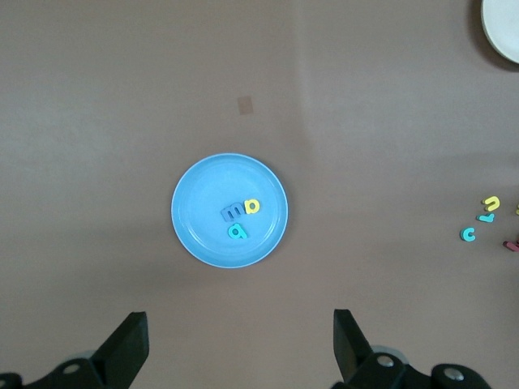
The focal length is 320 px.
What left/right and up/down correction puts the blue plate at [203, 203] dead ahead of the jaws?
94 mm left, 19 mm up

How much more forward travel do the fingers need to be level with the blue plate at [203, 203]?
roughly 391 mm

